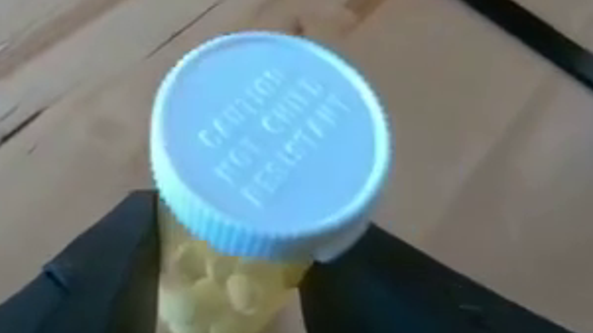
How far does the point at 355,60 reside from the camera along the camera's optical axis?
0.17 metres

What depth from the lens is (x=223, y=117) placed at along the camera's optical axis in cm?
7.4

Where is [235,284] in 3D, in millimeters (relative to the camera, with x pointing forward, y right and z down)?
(89, -9, 16)

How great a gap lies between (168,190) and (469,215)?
0.325ft

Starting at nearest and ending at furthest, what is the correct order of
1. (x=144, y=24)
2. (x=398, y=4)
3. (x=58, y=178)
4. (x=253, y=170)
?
(x=253, y=170) < (x=58, y=178) < (x=144, y=24) < (x=398, y=4)

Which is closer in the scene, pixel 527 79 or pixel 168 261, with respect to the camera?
pixel 168 261

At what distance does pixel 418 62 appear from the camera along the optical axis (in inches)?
6.78

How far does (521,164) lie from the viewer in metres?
0.17

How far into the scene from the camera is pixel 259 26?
162mm

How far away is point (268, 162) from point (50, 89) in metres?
0.09

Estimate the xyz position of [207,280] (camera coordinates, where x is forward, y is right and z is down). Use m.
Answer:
(0.090, -0.013, 0.016)

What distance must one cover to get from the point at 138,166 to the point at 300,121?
0.07 m

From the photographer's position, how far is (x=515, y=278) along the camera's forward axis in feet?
0.49

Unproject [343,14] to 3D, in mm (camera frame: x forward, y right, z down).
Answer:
(172, 12, -41)

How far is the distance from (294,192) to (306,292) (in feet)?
0.11

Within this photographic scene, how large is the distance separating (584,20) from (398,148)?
82 millimetres

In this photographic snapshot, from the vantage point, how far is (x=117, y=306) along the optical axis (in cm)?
6.5

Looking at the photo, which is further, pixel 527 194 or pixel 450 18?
pixel 450 18

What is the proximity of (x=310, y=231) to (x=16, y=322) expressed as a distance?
0.03m

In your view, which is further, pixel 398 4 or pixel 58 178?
pixel 398 4

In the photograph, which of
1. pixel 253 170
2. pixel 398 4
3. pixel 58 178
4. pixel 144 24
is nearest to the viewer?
pixel 253 170

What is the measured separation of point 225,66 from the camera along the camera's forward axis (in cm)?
7.7

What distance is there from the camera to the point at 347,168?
0.244 ft
